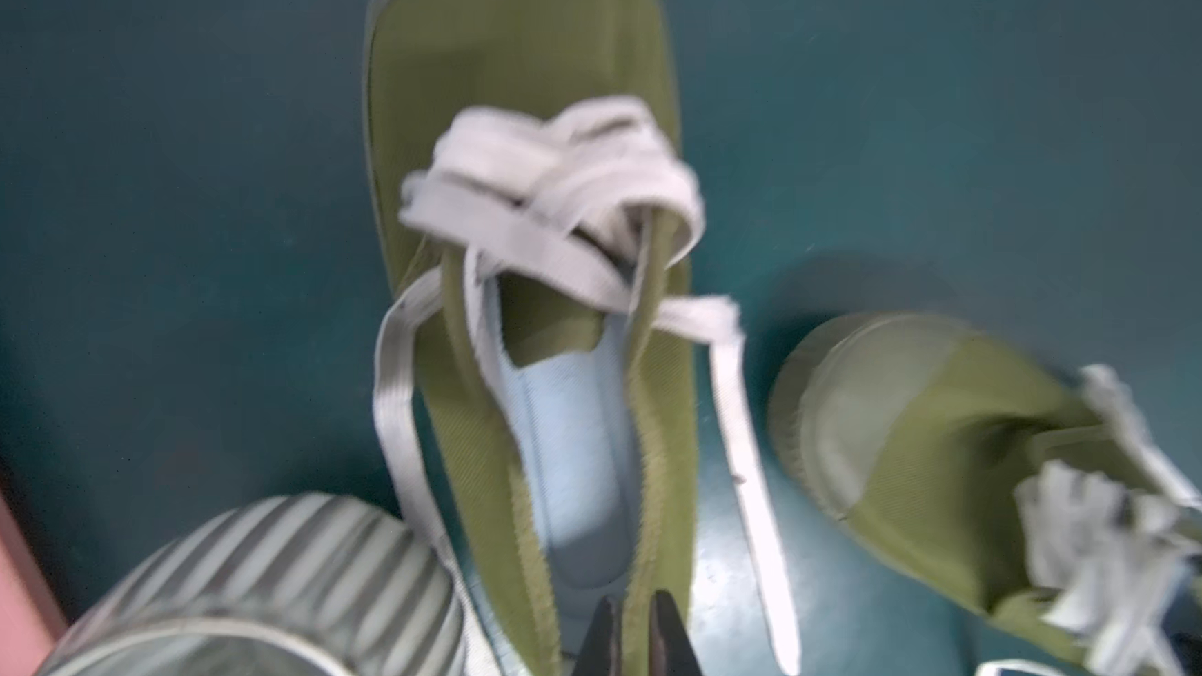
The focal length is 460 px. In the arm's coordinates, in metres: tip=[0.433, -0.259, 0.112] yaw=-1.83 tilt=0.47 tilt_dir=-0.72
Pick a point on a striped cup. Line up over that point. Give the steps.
Striped cup: at (250, 610)
Going straight down, the gripper lands at: (584, 492)
Offset right in the picture ≈ -0.083 m
Offset up in the picture ≈ 0.000 m
Picture right, in the arm's axes = (cos(yaw), sin(yaw)) = (cos(-1.83), sin(-1.83)) = (-0.256, -0.967)
Picture up, in the arm's axes = (-sin(yaw), cos(yaw)) = (0.967, -0.256)
Move = offset right × picture right + offset up × picture up = -0.083 × (-0.256, -0.967) + 0.000 × (0.967, -0.256) = (0.021, 0.080) m
Target = tip + move = (0.433, -0.259) + (0.021, 0.080) = (0.454, -0.179) m
Distance to move = √(0.021² + 0.080²) = 0.083 m
Lined up before the move (within 0.02 m)? 0.083 ≥ 0.02, so no
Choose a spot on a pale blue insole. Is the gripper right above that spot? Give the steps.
Pale blue insole: at (580, 469)
Going straight down, the gripper lands at: (584, 492)
Offset right in the picture ≈ -0.001 m
Offset up in the picture ≈ 0.009 m
Picture right, in the arm's axes = (cos(yaw), sin(yaw)) = (cos(-1.83), sin(-1.83)) = (-0.256, -0.967)
Picture up, in the arm's axes = (-sin(yaw), cos(yaw)) = (0.967, -0.256)
Move = offset right × picture right + offset up × picture up = -0.001 × (-0.256, -0.967) + 0.009 × (0.967, -0.256) = (0.009, -0.001) m
Target = tip + move = (0.433, -0.259) + (0.009, -0.001) = (0.442, -0.260) m
Distance to move = √(0.009² + (-0.001)²) = 0.009 m
Lined up (within 0.02 m)? 0.009 < 0.02, so yes
